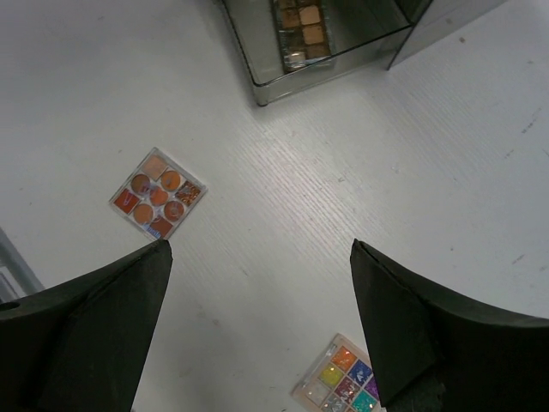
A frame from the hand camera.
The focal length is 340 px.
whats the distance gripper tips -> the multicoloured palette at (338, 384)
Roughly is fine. It's 219 mm.
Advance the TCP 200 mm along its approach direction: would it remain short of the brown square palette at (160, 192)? Nope.
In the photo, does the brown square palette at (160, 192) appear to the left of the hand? Yep.
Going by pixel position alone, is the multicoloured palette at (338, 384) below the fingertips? Yep.
